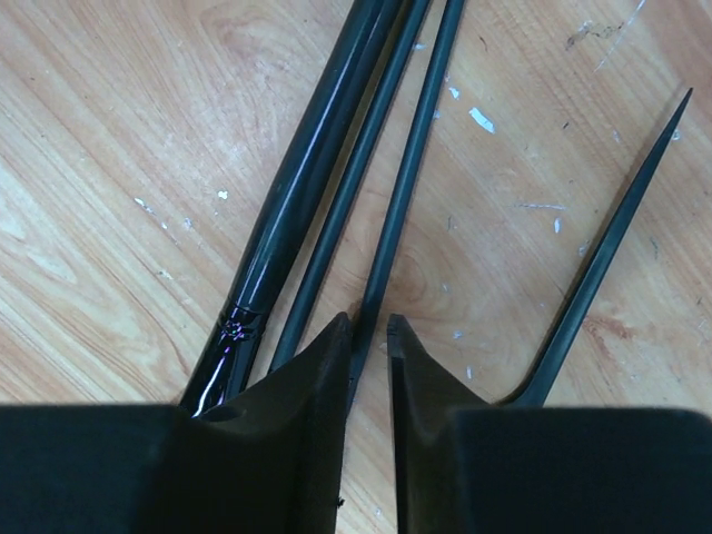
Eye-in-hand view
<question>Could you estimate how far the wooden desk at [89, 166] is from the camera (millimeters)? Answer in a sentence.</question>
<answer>The distance from the camera to the wooden desk at [89, 166] is 148 mm.</answer>
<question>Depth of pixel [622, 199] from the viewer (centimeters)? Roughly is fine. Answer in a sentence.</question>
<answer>In camera coordinates, pixel [622, 199] has a depth of 13 cm.</answer>
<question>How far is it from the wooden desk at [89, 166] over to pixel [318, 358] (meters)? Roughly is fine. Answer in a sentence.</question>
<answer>Going straight from the wooden desk at [89, 166] to pixel [318, 358] covers 0.10 m.</answer>
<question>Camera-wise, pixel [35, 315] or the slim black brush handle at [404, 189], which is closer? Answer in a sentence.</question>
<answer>Of pixel [35, 315] and the slim black brush handle at [404, 189], the lower depth value goes to the slim black brush handle at [404, 189].</answer>
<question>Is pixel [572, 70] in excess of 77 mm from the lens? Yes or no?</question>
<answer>yes</answer>
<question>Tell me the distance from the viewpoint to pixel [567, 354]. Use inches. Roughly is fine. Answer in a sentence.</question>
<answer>Pixel [567, 354] is at a depth of 6 in.</answer>
